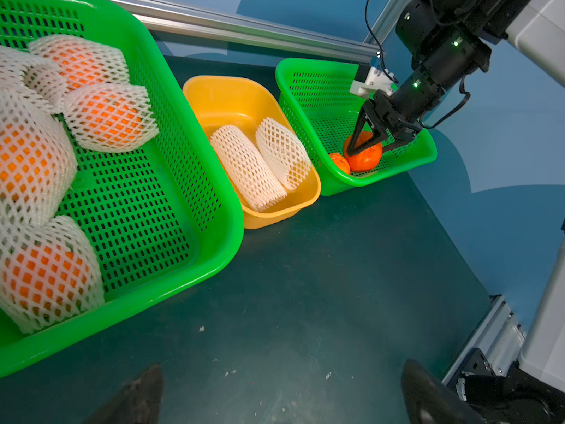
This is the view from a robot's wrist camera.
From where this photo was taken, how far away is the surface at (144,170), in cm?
Roughly 33.2 cm
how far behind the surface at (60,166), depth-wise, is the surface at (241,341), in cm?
Roughly 5.4 cm
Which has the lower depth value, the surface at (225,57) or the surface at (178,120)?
The surface at (178,120)
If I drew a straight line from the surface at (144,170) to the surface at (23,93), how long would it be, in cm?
Roughly 12.5 cm
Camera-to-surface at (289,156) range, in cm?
Roughly 35.8 cm
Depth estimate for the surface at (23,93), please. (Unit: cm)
Roughly 24.1 cm
